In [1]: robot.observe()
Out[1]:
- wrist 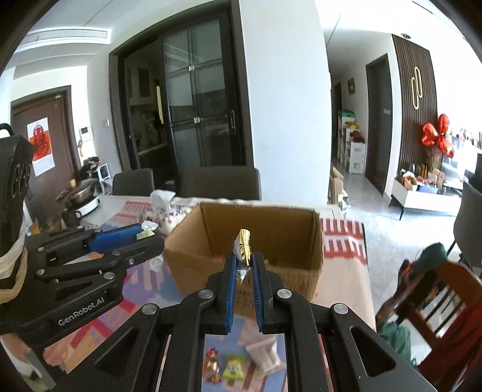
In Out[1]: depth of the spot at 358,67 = 2261 millimetres.
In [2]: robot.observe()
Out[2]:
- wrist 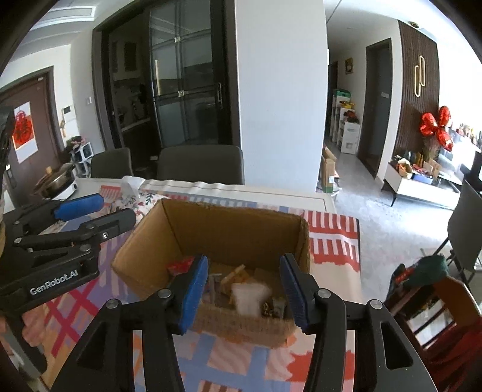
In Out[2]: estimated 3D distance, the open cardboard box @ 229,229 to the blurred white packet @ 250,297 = 109 millimetres.
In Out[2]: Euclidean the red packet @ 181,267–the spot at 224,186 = 362 millimetres.
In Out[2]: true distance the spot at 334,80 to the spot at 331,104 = 777 millimetres.
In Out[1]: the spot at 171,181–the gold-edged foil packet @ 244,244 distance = 2648 millimetres.
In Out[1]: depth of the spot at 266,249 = 381 millimetres.
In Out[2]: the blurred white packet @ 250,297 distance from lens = 251 millimetres.
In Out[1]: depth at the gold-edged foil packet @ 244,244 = 119 millimetres.
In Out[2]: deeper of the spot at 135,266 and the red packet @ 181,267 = The red packet @ 181,267.
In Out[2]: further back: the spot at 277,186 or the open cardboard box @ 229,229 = The spot at 277,186.
